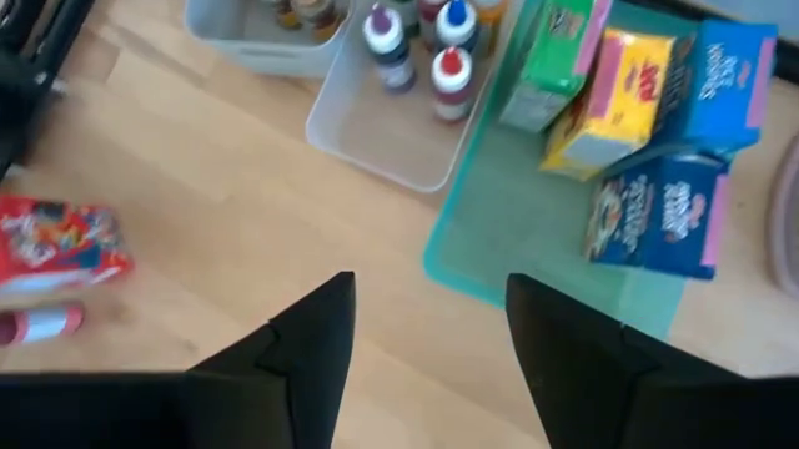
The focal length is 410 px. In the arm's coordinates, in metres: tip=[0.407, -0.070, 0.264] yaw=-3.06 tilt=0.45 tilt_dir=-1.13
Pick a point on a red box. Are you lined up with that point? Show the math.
Red box: at (63, 245)
Where the gripper would land: (458, 260)
Gap right in the picture ≈ -0.344 m
Gap up in the picture ≈ 0.011 m
Picture right, in the arm's axes = (cos(yaw), sin(yaw)) = (cos(-3.06), sin(-3.06)) = (-0.997, -0.082)
Picture up, in the arm's axes = (-sin(yaw), cos(yaw)) = (0.082, -0.997)
Move = gap right × picture right + gap up × picture up = -0.344 × (-0.997, -0.082) + 0.011 × (0.082, -0.997) = (0.344, 0.017) m
Target = tip + move = (0.407, -0.070) + (0.344, 0.017) = (0.751, -0.053) m
Distance to move = √(0.344² + 0.017²) = 0.344 m
Lined up (within 0.02 m)? 0.344 ≥ 0.02, so no
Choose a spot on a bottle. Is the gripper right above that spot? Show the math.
Bottle: at (383, 35)
Where the gripper would land: (458, 260)
Gap right in the picture ≈ -0.051 m
Gap up in the picture ≈ 0.168 m
Picture right, in the arm's axes = (cos(yaw), sin(yaw)) = (cos(-3.06), sin(-3.06)) = (-0.997, -0.082)
Picture up, in the arm's axes = (-sin(yaw), cos(yaw)) = (0.082, -0.997)
Move = gap right × picture right + gap up × picture up = -0.051 × (-0.997, -0.082) + 0.168 × (0.082, -0.997) = (0.065, -0.163) m
Target = tip + move = (0.407, -0.070) + (0.065, -0.163) = (0.472, -0.233) m
Distance to move = √(0.065² + (-0.163)²) = 0.175 m
Lined up (within 0.02 m)? 0.175 ≥ 0.02, so no
